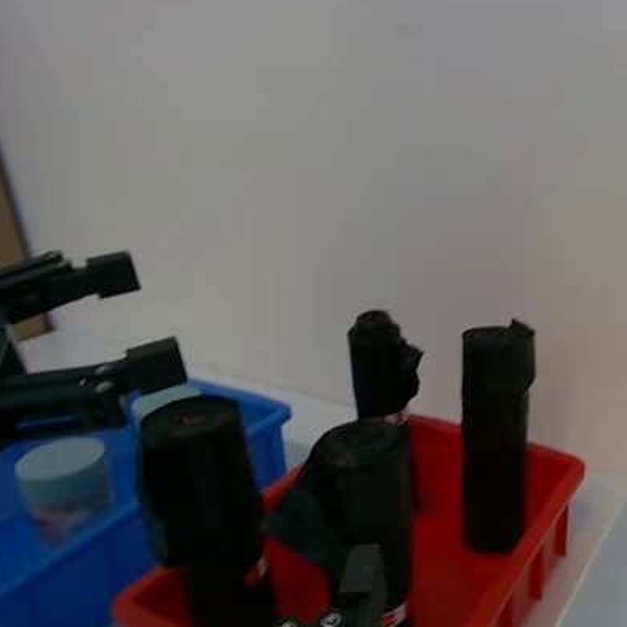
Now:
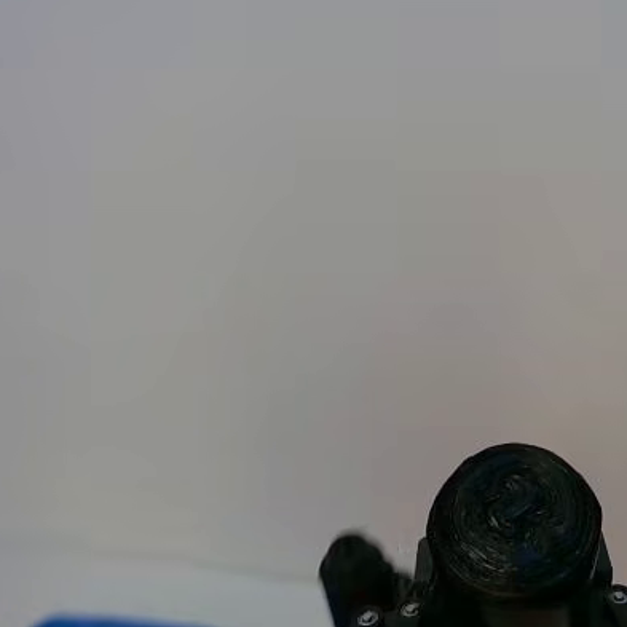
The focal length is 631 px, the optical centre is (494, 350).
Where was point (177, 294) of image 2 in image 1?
[282, 131]
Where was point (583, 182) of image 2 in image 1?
[616, 56]
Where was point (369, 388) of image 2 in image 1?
[419, 228]
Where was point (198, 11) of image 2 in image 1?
out of view
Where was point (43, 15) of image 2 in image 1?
out of view
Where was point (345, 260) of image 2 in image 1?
[417, 112]
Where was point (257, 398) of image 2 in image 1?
[329, 229]
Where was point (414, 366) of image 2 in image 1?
[458, 211]
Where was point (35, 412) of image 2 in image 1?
[156, 228]
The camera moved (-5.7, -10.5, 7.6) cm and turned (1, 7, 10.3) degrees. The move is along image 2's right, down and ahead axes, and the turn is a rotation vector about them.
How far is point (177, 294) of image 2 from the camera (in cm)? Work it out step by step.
Match in image 1: (282, 131)
Lens distortion: small
Corrected for the turn = (282, 131) rotated by (-1, -7, -10.3) degrees = (156, 182)
Disparity in y = 182 - 294 = -112 px
Pixels from centre = 182 - 350 = -168 px
Depth = (focal length * move down - pixels from centre * move ahead) / disparity = (631 * (-10.5) - (-168) * 7.6) / (-112) = (-6625.5 - (-1276.8)) / (-112) = -5348.7 / (-112) = 47.8 cm
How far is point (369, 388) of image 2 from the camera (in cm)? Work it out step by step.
Match in image 1: (419, 228)
Lens distortion: small
Corrected for the turn = (419, 228) rotated by (-1, -7, -10.3) degrees = (320, 259)
Disparity in y = 259 - 388 = -129 px
Pixels from centre = 259 - 350 = -91 px
Depth = (focal length * move down - pixels from centre * move ahead) / disparity = (631 * (-10.5) - (-91) * 7.6) / (-129) = (-6625.5 - (-691.6)) / (-129) = -5933.9 / (-129) = 46.0 cm
